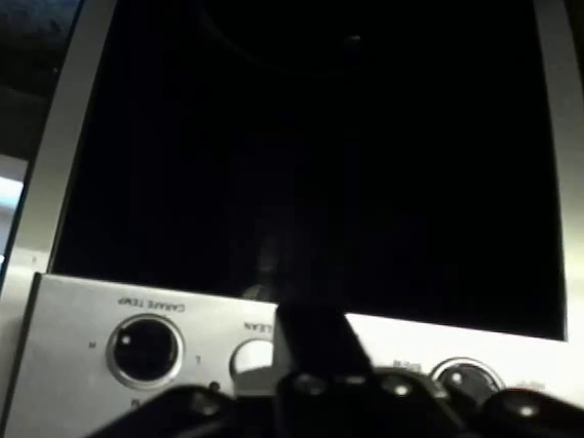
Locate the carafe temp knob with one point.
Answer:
(145, 351)

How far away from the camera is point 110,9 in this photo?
30.0cm

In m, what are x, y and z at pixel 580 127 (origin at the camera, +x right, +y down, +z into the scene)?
(0.101, -0.032, 0.293)

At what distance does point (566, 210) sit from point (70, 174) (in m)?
0.168

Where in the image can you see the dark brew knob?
(469,380)

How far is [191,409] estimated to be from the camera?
0.115m

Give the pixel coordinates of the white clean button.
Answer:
(252, 360)

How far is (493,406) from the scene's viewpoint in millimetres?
126

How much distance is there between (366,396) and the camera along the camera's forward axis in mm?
128

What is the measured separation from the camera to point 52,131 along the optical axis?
26.5 centimetres

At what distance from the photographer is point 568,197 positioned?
0.274 meters

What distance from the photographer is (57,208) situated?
24.7cm

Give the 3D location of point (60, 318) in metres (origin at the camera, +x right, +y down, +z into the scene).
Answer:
(-0.068, 0.029, 0.211)

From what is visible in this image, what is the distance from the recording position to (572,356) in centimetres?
21.6
